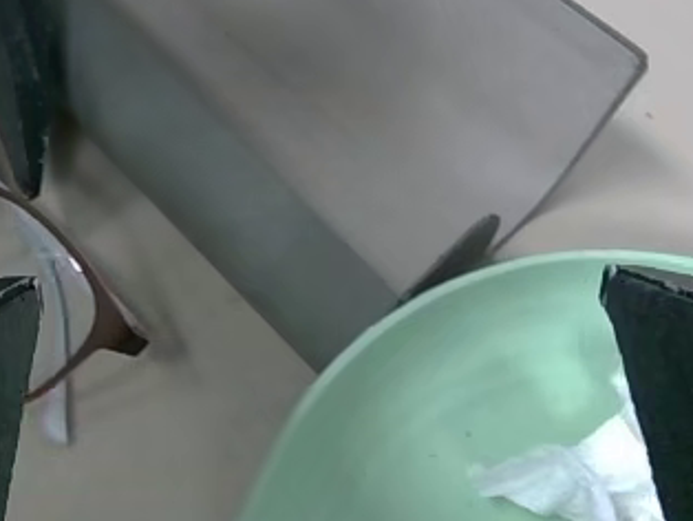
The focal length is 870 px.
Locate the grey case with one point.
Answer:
[367,102]

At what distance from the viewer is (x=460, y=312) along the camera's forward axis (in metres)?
0.162

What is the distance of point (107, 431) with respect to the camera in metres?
0.165

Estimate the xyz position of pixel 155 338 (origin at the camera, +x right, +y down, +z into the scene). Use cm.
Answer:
(-3.9, 1.6, 17.4)

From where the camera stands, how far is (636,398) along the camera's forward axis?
9.4 centimetres

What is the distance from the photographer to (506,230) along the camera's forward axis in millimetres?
187

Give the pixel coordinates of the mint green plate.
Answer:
[407, 477]

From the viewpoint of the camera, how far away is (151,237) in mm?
182

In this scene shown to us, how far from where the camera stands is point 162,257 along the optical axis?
18.0 centimetres

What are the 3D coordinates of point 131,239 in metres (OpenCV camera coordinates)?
(-0.046, -0.004, 0.180)

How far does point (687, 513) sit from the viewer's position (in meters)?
0.085

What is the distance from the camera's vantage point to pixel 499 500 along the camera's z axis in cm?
17.0
